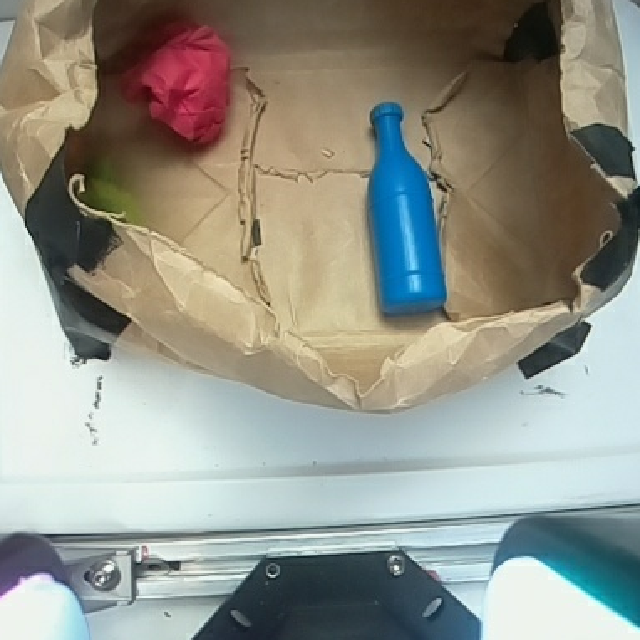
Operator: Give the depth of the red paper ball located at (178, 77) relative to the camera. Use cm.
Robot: 25.9 cm
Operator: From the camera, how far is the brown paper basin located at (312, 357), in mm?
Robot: 163 mm
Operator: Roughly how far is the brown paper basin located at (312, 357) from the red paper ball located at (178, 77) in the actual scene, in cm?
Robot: 17.5 cm
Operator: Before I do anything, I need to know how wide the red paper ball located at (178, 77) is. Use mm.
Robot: 48 mm
